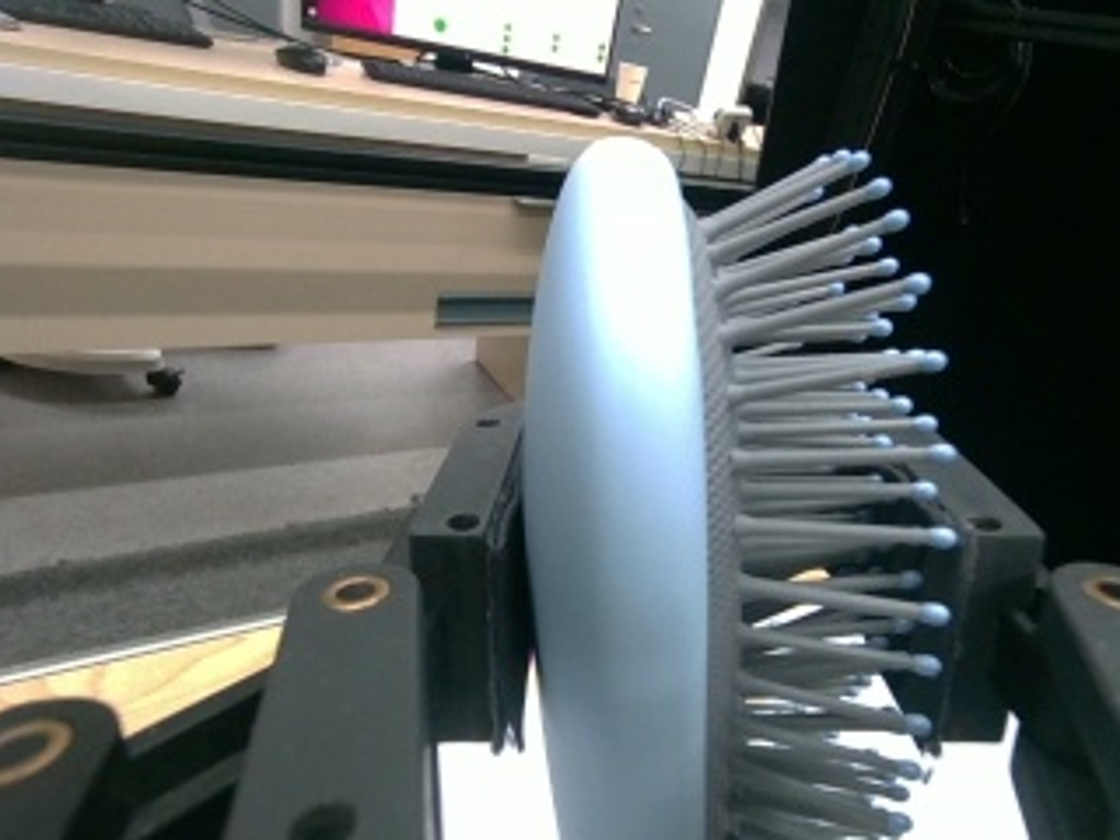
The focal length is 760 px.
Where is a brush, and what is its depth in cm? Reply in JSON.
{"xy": [719, 463], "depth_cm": 7.4}
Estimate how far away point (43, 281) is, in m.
1.056
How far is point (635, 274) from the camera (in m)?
0.075
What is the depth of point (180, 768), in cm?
6.3
